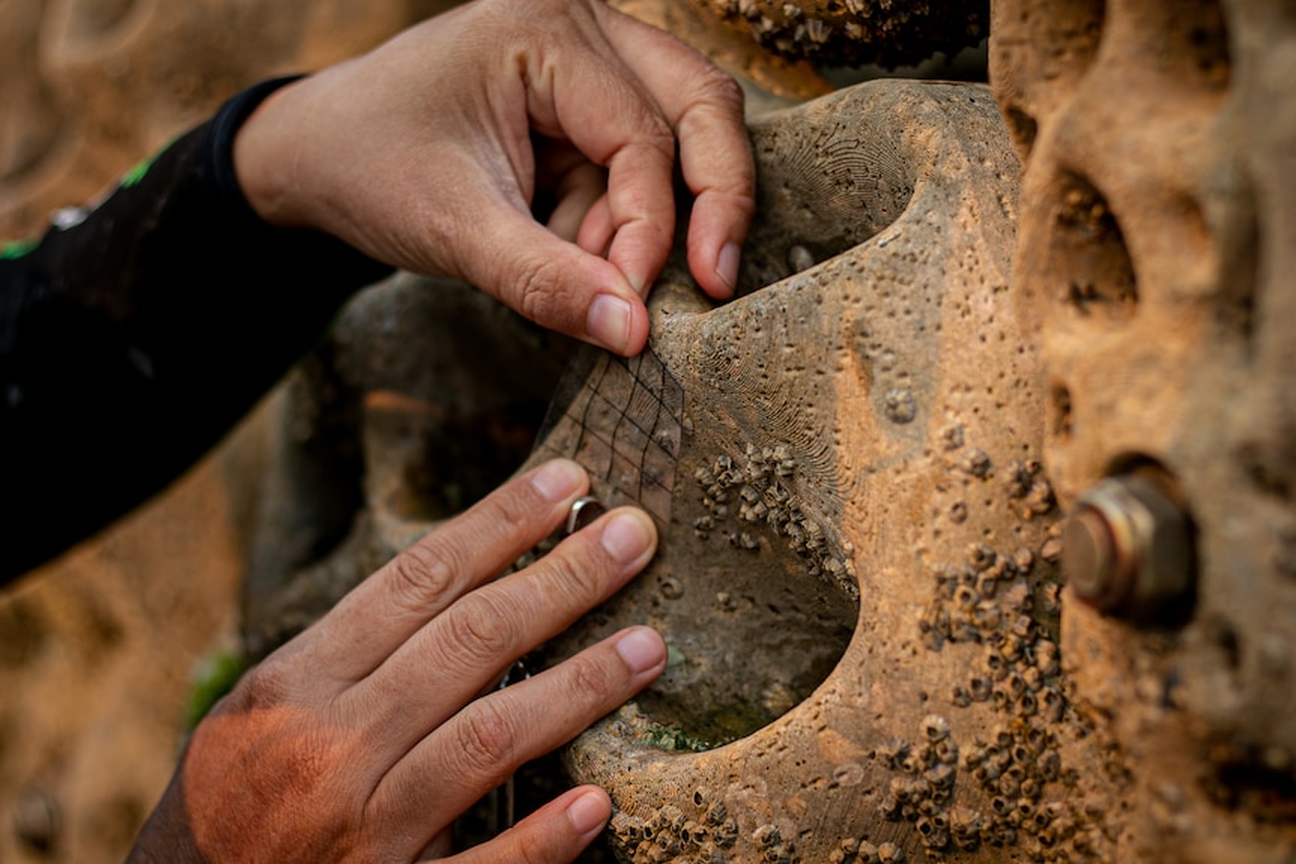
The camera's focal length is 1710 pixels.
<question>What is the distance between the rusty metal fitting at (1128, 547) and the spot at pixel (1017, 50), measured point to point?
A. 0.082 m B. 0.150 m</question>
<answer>B. 0.150 m</answer>
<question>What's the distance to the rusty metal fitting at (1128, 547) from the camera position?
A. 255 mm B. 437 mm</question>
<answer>B. 437 mm</answer>
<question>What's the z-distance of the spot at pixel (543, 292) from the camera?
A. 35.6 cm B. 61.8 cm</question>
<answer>B. 61.8 cm</answer>
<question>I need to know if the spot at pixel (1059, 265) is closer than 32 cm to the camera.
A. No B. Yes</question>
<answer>A. No</answer>
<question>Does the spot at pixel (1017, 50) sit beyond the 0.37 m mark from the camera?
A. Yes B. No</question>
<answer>A. Yes</answer>
